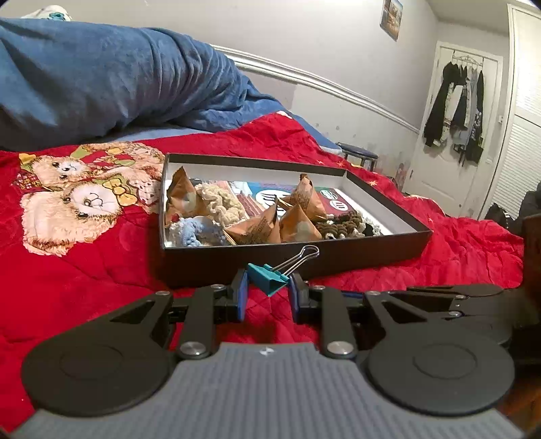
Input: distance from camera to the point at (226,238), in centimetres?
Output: 21.8 cm
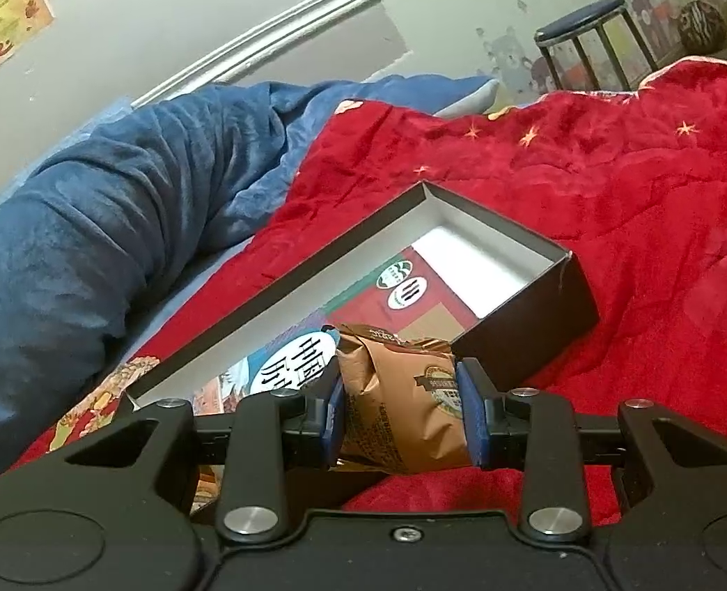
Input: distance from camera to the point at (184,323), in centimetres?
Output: 63.1 cm
